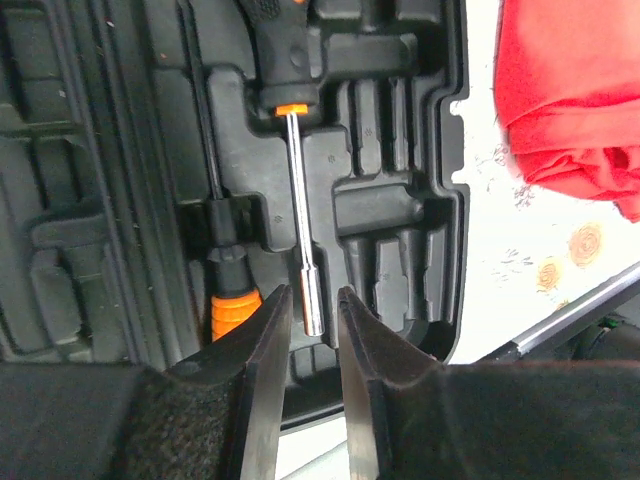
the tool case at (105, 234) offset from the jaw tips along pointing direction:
2 cm
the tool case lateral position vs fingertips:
left: 8 cm
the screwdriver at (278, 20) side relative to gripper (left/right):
left
